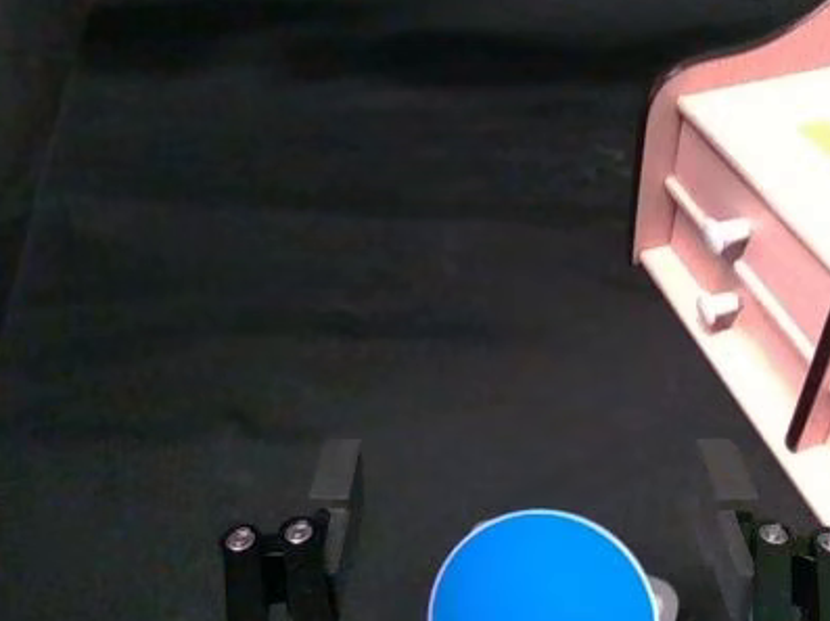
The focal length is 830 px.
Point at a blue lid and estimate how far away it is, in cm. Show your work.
Position in the image: (529, 571)
Endpoints: (437, 577), (647, 577)
Size in the image = 647 - 437 = 210 px
True size ≈ 5.1 cm
Depth = focal length * true size / size in the image = 830 * 5.1 / 210 = 20.2 cm
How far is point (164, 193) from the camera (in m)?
0.403
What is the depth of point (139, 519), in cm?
27.1
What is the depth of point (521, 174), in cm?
41.2
